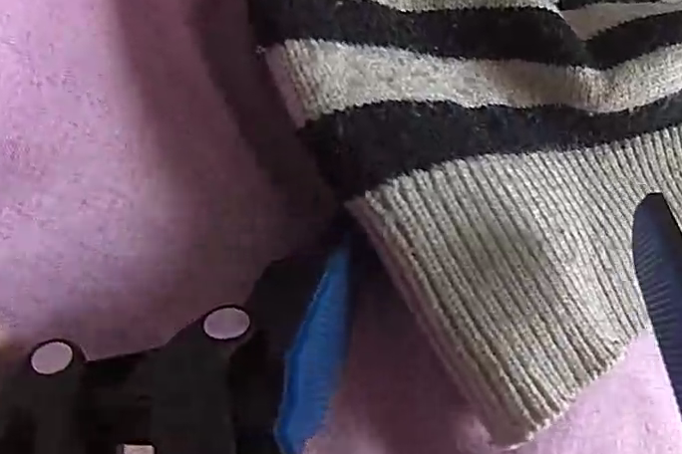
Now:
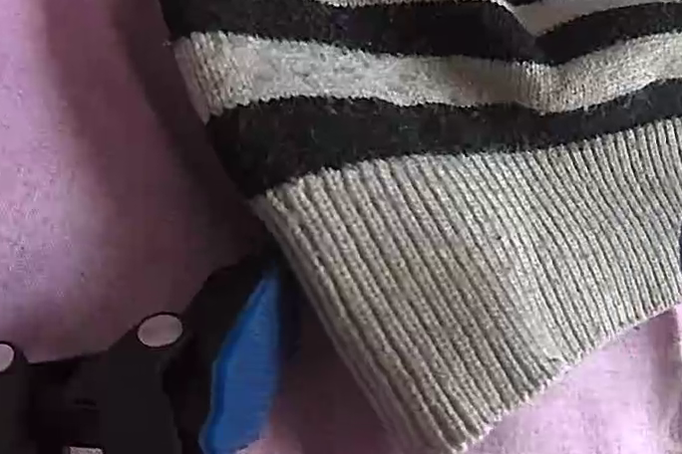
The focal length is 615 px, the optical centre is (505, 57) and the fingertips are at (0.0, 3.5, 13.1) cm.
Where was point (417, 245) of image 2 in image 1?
[496, 239]
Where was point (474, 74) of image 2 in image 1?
[531, 77]
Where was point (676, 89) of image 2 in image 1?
out of view
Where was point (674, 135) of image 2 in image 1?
out of view
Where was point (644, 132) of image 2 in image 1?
[678, 132]
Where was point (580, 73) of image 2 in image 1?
[627, 77]
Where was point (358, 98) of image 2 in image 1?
[435, 101]
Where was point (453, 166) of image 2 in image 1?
[517, 165]
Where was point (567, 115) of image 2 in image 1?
[614, 116]
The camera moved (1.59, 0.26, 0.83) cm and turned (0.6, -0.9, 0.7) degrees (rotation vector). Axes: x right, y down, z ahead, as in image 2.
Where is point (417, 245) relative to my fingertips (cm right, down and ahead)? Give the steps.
Match in image 1: (496, 239)
Lens distortion: small
With the camera's turn undone = (496, 239) rotated by (-0.6, 0.9, -0.7) degrees = (508, 246)
Shift in x = 508 − 417 = 91 px
Pixels from centre = 508 − 505 = 3 px
Depth = (focal length × move right − pixels from centre × move ahead) ÷ shift = (615 × 1.59 − 3 × 0.83) ÷ 91 = (977.85 − 2.49) ÷ 91 = 975.36 ÷ 91 = 10.7 cm
Right of the camera = (x − centre x) × depth ÷ focal length = (417 − 505) × 10.7 ÷ 615 = -1.5 cm
Down from the camera = (y − centre y) × depth ÷ focal length = (245 − 57) × 10.7 ÷ 615 = 3.3 cm
From the fingertips = (right, down, depth) − fingertips = (-1.5, 3.3, 10.7) − (0.0, 3.5, 13.1) = (-1.5, -0.2, -2.4) cm
Would the fingertips close on that exact spot? yes
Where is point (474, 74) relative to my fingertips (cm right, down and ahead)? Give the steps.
Match in image 1: (531, 77)
Lens distortion: small
With the camera's turn undone = (531, 77) rotated by (-0.6, 0.9, -0.7) degrees = (541, 83)
Shift in x = 541 − 474 = 67 px
Pixels from centre = 541 − 505 = 36 px
Depth = (focal length × move right − pixels from centre × move ahead) ÷ shift = (615 × 1.59 − 36 × 0.83) ÷ 67 = (977.85 − 29.88) ÷ 67 = 947.97 ÷ 67 = 14.1 cm
Right of the camera = (x − centre x) × depth ÷ focal length = (474 − 505) × 14.1 ÷ 615 = -0.7 cm
Down from the camera = (y − centre y) × depth ÷ focal length = (74 − 57) × 14.1 ÷ 615 = 0.4 cm
From the fingertips = (right, down, depth) − fingertips = (-0.7, 0.4, 14.1) − (0.0, 3.5, 13.1) = (-0.7, -3.1, 1.0) cm
Would the fingertips close on that exact spot? no
